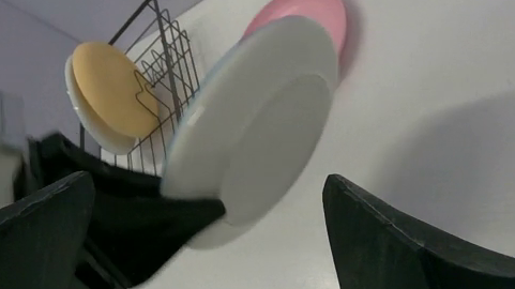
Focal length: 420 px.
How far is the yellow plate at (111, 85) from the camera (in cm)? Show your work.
Actual size ≈ 18.6 cm
Opposite edges: (82, 43), (147, 134)
Size in the image = √((147 - 82)² + (134 - 43)²) = 112 px
Distance from the camera = focal length × actual size / size in the image = 420 × 18.6 / 112 = 69.8 cm
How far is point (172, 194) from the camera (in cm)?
26.2
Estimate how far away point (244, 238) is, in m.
0.562
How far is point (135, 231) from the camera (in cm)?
23.6
